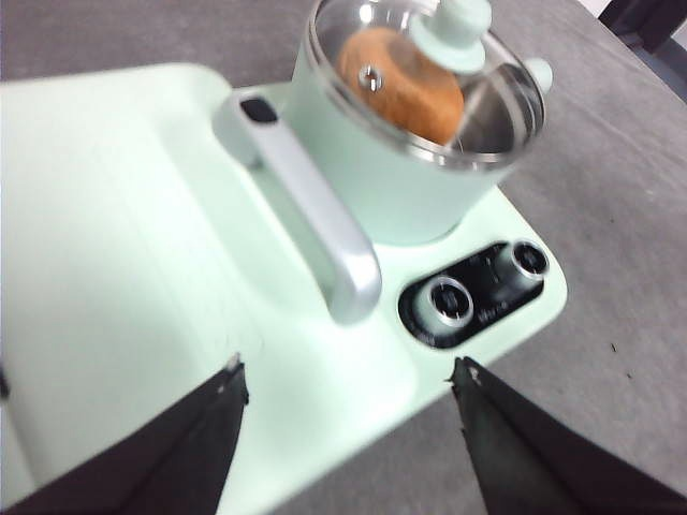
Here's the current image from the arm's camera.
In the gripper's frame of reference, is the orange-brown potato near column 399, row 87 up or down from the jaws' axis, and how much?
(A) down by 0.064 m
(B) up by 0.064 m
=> B
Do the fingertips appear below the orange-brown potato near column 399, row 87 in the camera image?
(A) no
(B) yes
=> B
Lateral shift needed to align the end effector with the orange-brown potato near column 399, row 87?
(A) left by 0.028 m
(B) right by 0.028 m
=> B
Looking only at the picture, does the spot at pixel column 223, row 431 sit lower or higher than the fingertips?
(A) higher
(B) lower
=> B
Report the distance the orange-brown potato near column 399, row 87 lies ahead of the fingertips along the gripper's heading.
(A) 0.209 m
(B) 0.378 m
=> A
